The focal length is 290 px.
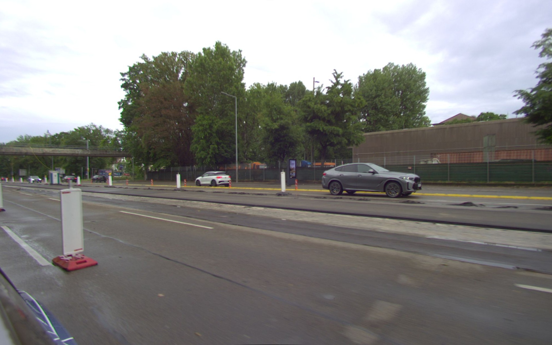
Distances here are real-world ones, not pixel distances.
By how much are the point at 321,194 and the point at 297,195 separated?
1389 millimetres

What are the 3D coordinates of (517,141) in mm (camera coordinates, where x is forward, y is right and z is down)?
(35228, 30167, -3562)

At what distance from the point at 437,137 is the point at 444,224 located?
39.3 m

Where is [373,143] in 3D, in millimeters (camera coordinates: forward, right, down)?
(47086, 16723, -4512)

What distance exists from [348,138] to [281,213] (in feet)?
69.0

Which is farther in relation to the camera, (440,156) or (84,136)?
(84,136)

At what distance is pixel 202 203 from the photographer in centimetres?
1408

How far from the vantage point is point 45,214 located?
11.3 metres

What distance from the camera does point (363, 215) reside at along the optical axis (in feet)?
29.0

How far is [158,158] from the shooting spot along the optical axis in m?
49.6

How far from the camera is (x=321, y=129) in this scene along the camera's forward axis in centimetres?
2683

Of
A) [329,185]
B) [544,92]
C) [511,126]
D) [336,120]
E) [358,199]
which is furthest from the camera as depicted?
[511,126]

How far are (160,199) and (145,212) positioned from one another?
6.15m

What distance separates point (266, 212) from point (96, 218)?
5806mm

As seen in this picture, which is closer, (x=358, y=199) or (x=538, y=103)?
(x=358, y=199)

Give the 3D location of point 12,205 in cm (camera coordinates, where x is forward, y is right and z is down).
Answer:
(1558, -1410, 178)

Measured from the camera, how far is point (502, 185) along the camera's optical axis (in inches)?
799

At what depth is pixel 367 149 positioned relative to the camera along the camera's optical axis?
1879 inches

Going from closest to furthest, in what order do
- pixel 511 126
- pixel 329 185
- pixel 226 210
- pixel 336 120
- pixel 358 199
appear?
pixel 226 210
pixel 358 199
pixel 329 185
pixel 336 120
pixel 511 126

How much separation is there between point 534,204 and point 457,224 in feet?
19.1

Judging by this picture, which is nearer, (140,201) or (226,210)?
(226,210)

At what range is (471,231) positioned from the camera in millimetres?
6551

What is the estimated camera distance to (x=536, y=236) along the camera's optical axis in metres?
5.92
